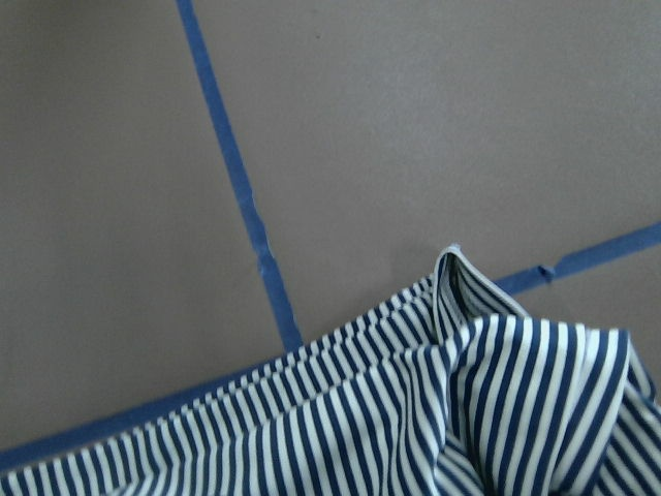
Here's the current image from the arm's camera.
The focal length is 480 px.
Input: Pixel (x=37, y=63) is it farther from camera than pixel (x=229, y=227)?
Output: Yes
Input: Pixel (x=339, y=469) is it farther from camera than pixel (x=408, y=279)?
Output: No
Input: Pixel (x=38, y=426) is it farther from camera than pixel (x=611, y=59)?
Output: No
